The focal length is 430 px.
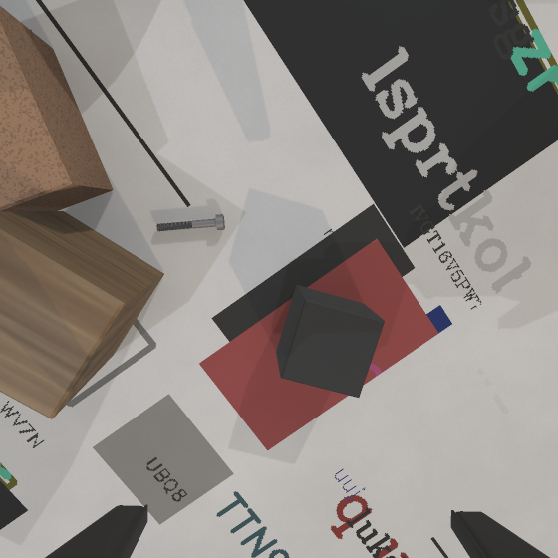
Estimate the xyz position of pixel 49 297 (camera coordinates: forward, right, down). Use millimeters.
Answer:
(109, -58, 5)

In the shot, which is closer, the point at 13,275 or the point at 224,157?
the point at 13,275

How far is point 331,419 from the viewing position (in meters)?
0.178

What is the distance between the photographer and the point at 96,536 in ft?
0.299

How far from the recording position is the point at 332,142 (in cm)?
16.0

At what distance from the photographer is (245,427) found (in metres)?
0.176

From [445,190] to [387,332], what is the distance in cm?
5.9

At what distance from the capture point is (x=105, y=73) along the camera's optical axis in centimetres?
15.2

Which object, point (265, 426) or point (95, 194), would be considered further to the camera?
point (265, 426)

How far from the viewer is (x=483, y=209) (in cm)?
16.8

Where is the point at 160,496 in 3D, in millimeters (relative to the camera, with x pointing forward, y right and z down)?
(178, -49, 90)

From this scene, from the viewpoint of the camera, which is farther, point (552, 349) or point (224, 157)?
point (552, 349)

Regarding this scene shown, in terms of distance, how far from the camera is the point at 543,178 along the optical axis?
167 millimetres

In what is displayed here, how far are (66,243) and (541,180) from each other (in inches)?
6.74

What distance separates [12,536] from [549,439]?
228mm

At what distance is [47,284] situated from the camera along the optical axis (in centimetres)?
10.9

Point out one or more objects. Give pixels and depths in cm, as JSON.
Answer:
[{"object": "block", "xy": [328, 341], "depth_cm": 14.3}, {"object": "bolt", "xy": [193, 224], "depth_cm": 15.8}]

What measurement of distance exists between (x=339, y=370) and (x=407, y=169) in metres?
0.079
